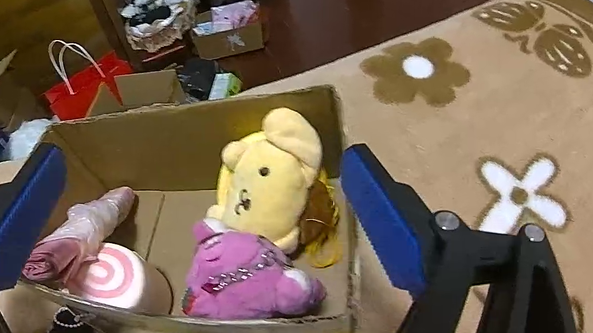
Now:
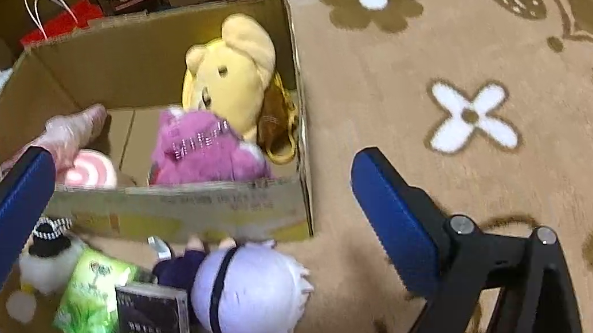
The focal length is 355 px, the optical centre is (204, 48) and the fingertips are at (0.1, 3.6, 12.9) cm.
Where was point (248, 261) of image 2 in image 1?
out of view
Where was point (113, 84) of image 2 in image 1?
[141, 166]
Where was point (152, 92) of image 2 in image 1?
[183, 177]
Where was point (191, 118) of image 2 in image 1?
[232, 244]
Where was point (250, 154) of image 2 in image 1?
[296, 282]
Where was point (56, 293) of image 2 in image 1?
out of view
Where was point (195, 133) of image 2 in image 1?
[236, 267]
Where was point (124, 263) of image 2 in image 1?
out of view
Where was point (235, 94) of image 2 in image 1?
[277, 196]
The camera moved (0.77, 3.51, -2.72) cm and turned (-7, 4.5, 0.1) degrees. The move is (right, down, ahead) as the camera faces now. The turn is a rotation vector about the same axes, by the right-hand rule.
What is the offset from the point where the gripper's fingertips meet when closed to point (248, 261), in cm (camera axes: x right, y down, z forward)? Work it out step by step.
Match in image 1: out of view, so can't triangulate
Estimated depth ≈ 18.5 cm
Right of the camera ≈ 2.7 cm
Down from the camera ≈ 12.9 cm
From the fingertips = (right, down, depth) - fingertips = (2.7, 12.9, 18.5) - (0.1, 3.6, 12.9) = (2.6, 9.3, 5.6) cm
Between the fingers? no
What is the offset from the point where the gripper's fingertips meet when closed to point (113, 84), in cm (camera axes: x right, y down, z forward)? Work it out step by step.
Match in image 1: (141, 166)
Lens distortion: too large to triangulate
Estimated depth ≈ 33.3 cm
Right of the camera ≈ -8.7 cm
Down from the camera ≈ 3.5 cm
From the fingertips = (right, down, depth) - fingertips = (-8.7, 3.5, 33.3) - (0.1, 3.6, 12.9) = (-8.8, -0.1, 20.4) cm
Between the fingers? no
